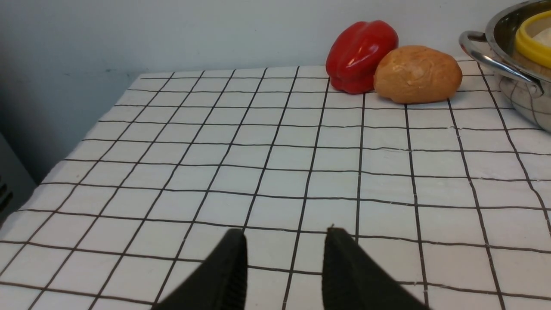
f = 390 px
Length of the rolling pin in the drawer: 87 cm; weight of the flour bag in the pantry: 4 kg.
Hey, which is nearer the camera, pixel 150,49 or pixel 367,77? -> pixel 367,77
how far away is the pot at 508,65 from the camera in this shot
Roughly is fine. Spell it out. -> thirteen inches
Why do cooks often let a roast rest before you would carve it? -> Resting helps the meat keep more of its juices when it is cut.
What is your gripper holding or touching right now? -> My gripper isn't holding or touching anything.
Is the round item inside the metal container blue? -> No, it's yellow.
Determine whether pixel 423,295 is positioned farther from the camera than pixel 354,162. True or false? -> false
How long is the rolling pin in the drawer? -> 87 cm.
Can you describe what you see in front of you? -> I see a white tiled surface with dark grout lines, mostly empty. Towards the back are a shiny red item that looks like a bell pepper and a brown lumpy item that looks like a potato or bread roll. At the right edge is a metal container with a yellow item in it.
